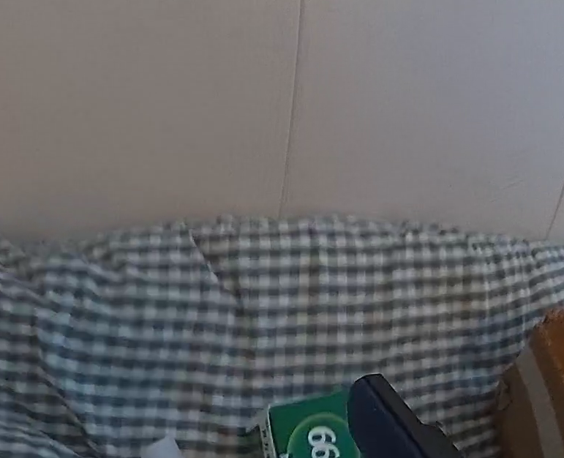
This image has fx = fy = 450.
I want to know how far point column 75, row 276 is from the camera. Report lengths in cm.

36.7

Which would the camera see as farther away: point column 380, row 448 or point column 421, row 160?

point column 421, row 160

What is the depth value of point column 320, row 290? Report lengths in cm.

42.4

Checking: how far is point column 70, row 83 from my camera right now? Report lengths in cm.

38.9

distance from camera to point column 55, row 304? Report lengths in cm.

34.5

